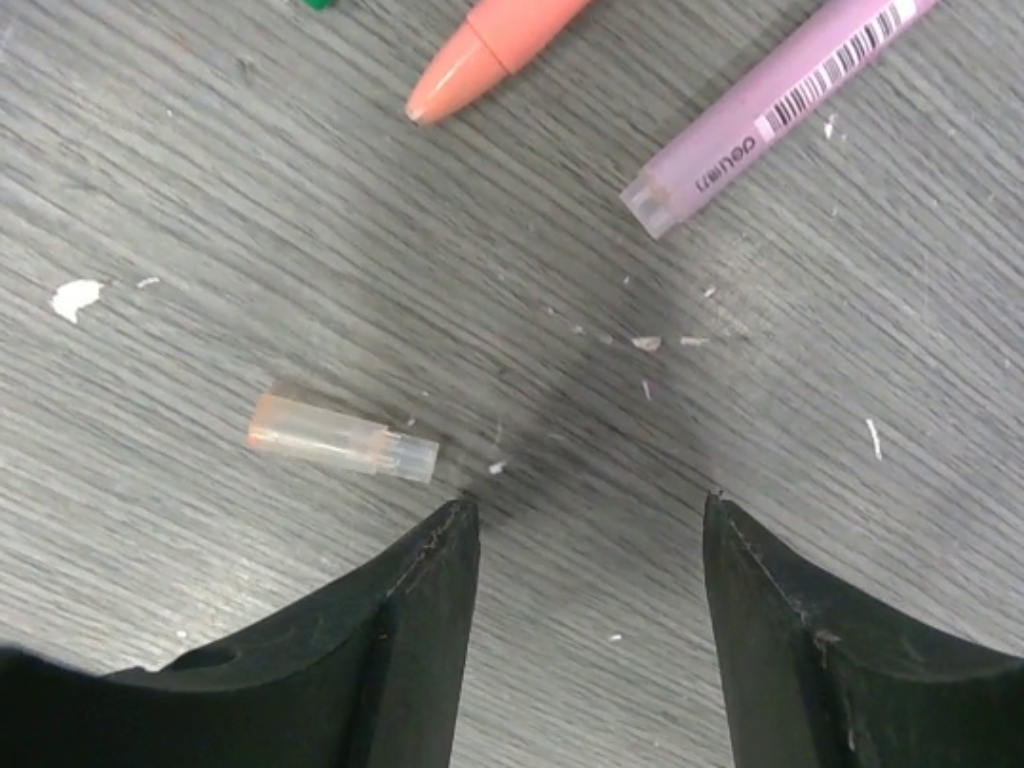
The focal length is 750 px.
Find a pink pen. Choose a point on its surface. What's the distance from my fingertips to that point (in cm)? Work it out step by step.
Where the fingertips would meet: at (584, 510), depth ~ 14.9 cm
Pink pen: at (878, 4), depth ~ 11.1 cm
Ahead = object depth - fingertip depth = 11.1 - 14.9 = -3.8 cm
Right of the fingertips ~ 4.5 cm
Down from the fingertips ~ -8.0 cm
Distance = sqrt(ahead**2 + right**2 + down**2) = sqrt((-3.8)**2 + 4.5**2 + (-8.0)**2) = 9.9 cm
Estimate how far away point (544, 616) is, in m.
0.162
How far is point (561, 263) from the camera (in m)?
0.132
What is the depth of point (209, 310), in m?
0.131
